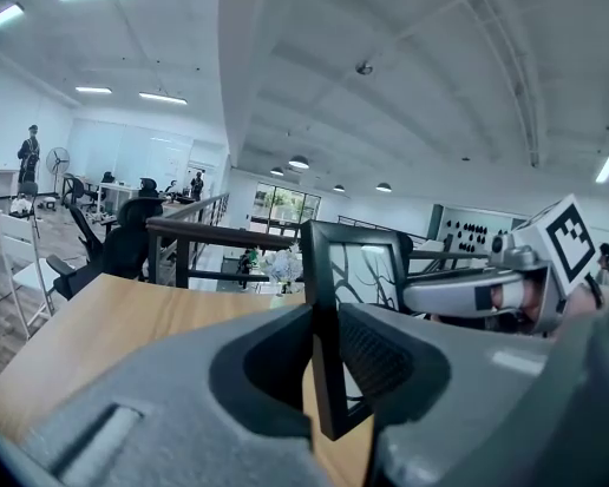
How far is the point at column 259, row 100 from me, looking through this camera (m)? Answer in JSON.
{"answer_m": 3.54}
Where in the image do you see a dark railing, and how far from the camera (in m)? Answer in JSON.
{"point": [185, 232], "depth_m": 0.76}
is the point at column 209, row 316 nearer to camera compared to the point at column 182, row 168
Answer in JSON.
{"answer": true}
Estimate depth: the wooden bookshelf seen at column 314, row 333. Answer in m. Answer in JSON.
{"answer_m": null}
